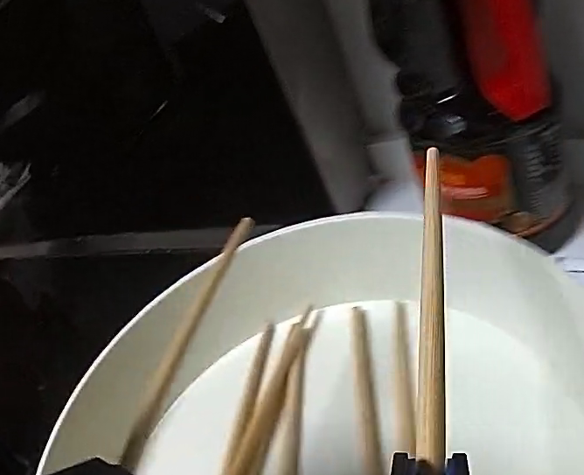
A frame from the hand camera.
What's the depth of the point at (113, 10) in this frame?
about 36.6 centimeters
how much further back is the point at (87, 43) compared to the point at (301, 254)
about 9.6 centimeters
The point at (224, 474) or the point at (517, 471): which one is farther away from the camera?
the point at (224, 474)
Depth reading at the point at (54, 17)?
about 39.7 centimeters
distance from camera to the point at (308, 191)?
about 40.8 centimeters
